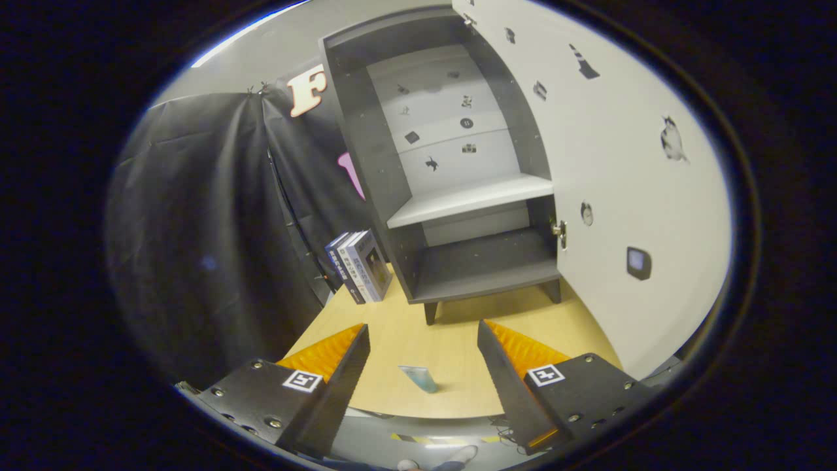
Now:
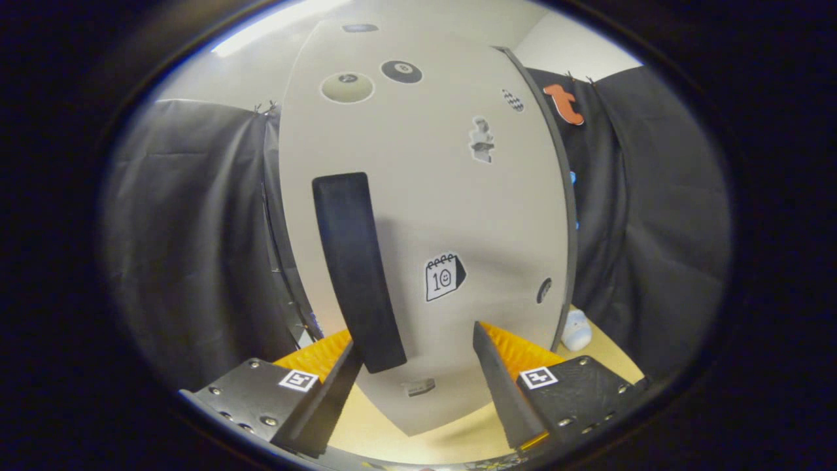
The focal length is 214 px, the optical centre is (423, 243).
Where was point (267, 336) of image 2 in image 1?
[286, 294]
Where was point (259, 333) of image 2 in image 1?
[278, 289]
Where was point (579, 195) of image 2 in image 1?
hidden
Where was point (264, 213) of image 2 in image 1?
[273, 174]
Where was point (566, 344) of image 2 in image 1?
hidden
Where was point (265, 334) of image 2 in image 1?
[284, 291]
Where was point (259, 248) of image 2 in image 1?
[272, 205]
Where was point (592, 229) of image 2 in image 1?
hidden
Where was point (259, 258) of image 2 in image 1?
[273, 214]
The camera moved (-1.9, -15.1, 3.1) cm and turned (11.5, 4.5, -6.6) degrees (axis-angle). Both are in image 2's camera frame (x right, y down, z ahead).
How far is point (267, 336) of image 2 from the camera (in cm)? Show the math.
Same point in image 1: (286, 294)
Lens distortion: too large to triangulate
Depth ≈ 70.8 cm
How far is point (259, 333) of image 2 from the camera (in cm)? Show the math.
Same point in image 1: (278, 289)
Lens distortion: too large to triangulate
Depth ≈ 67.1 cm
